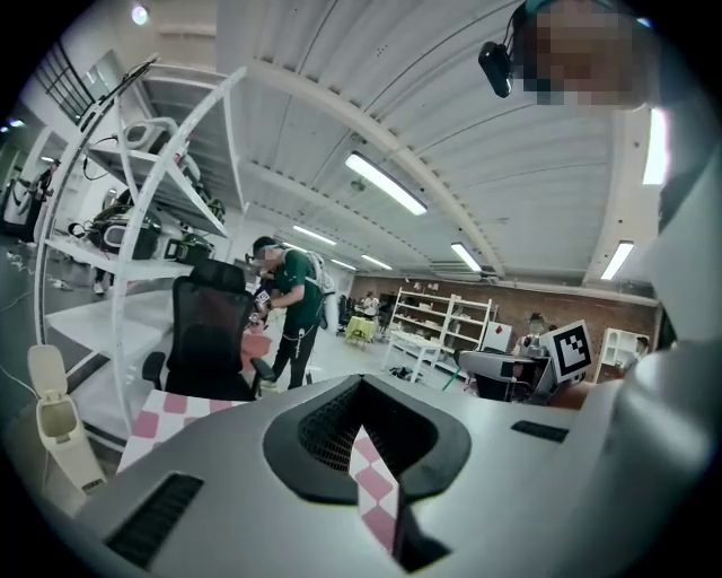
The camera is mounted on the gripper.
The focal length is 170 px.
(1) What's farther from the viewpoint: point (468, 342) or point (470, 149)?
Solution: Point (468, 342).
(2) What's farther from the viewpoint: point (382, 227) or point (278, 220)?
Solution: Point (278, 220).
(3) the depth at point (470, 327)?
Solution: Roughly 3.80 metres.
